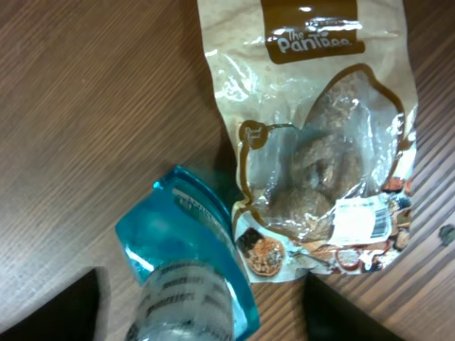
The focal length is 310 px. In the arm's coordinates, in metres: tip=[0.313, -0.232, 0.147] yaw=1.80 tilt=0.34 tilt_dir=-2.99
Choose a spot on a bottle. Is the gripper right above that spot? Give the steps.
Bottle: pixel (172, 231)
Where the gripper would land: (199, 282)
Error right in the image ~ -0.009 m
Error up in the image ~ 0.008 m
Image right, in the arm's axes = (cos(yaw), sin(yaw)) = (cos(1.80), sin(1.80)) = (-0.227, 0.974)
Image up, in the arm's axes = (-sin(yaw), cos(yaw)) = (-0.974, -0.227)
Move = error right * image right + error up * image up = -0.009 * (-0.227, 0.974) + 0.008 * (-0.974, -0.227) = (-0.006, -0.011) m
Goal = tip + move = (0.313, -0.232) + (-0.006, -0.011) = (0.307, -0.243) m
Distance to move = sqrt((-0.006)**2 + (-0.011)**2) = 0.013 m
Lined up (within 0.02 m)? 0.013 < 0.02, so yes
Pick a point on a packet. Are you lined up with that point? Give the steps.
Packet: pixel (308, 56)
Where the gripper would land: (199, 282)
Error right in the image ~ 0.078 m
Error up in the image ~ 0.103 m
Image right, in the arm's axes = (cos(yaw), sin(yaw)) = (cos(1.80), sin(1.80)) = (-0.227, 0.974)
Image up, in the arm's axes = (-sin(yaw), cos(yaw)) = (-0.974, -0.227)
Move = error right * image right + error up * image up = 0.078 * (-0.227, 0.974) + 0.103 * (-0.974, -0.227) = (-0.118, 0.053) m
Goal = tip + move = (0.313, -0.232) + (-0.118, 0.053) = (0.195, -0.179) m
Distance to move = sqrt((-0.118)**2 + 0.053**2) = 0.129 m
Lined up (within 0.02 m)? 0.129 >= 0.02, so no
